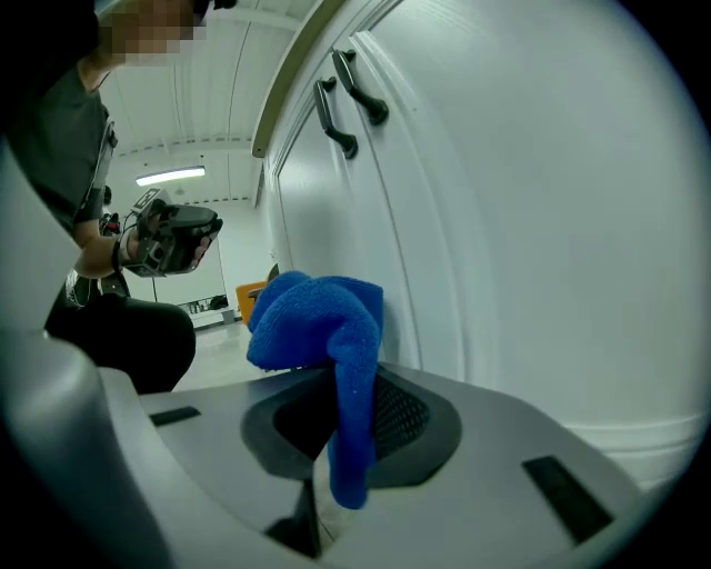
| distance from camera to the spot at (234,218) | 3.34m |
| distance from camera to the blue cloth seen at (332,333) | 0.08m |
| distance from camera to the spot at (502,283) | 0.06m |
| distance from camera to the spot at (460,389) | 0.06m |
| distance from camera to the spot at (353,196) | 0.13m |
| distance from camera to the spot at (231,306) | 3.11m |
